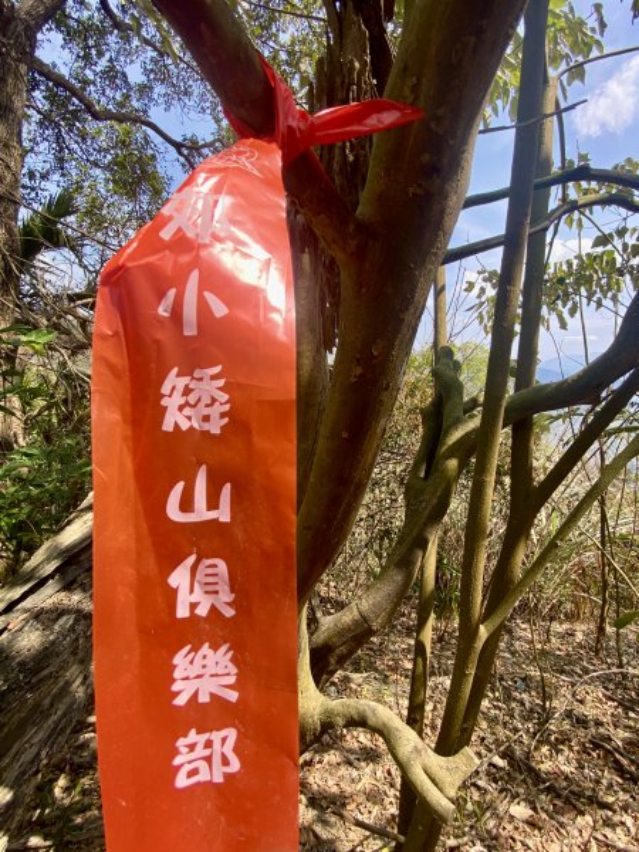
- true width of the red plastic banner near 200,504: 7.8cm
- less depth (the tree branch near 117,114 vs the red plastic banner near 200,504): The red plastic banner
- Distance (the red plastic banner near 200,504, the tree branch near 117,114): 179.7cm
